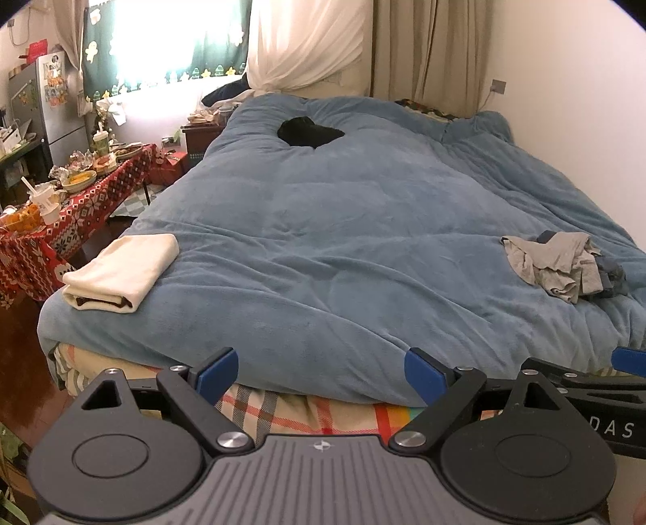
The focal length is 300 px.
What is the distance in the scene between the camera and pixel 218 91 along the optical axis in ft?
5.480

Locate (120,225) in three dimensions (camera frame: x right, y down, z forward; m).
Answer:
(-1.355, -0.383, 1.649)

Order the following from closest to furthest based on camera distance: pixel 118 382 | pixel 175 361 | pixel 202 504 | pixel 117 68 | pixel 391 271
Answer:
pixel 202 504 < pixel 118 382 < pixel 175 361 < pixel 391 271 < pixel 117 68

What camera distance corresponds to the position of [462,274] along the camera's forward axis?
48.6cm

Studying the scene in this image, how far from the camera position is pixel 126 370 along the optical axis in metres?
0.327

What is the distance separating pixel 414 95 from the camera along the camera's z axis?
1.646 m

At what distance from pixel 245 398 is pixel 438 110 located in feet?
6.769

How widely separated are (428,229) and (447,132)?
1.296 metres

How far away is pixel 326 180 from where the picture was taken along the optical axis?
0.822m

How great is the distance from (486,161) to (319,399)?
132.3cm

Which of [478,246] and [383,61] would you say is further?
[383,61]

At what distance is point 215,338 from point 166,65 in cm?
223.2

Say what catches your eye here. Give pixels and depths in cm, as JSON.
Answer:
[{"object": "curtains", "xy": [428, 52], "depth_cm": 141.8}, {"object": "blue duvet", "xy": [363, 226], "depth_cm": 62.6}, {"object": "plaid sheet", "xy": [307, 411], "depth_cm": 35.5}, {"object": "folded cream garment", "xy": [120, 272], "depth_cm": 37.2}, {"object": "red patterned cloth", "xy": [81, 205], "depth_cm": 87.6}]

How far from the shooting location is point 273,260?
1.769 ft

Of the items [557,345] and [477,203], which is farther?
[477,203]

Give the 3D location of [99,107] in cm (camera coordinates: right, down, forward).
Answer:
(-184.5, -143.8, 162.6)

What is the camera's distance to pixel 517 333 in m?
0.385

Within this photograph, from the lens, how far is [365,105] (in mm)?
1449
